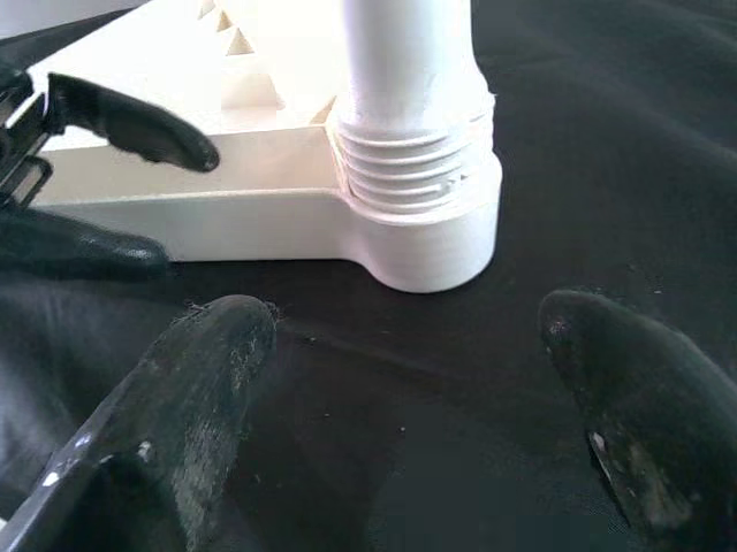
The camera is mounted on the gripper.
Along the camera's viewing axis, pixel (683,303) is 7 inches out.
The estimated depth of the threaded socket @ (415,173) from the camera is 6 inches.
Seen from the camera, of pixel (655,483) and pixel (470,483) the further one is pixel (470,483).
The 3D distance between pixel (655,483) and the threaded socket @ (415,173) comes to 4 inches.
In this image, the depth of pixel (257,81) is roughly 14 inches.
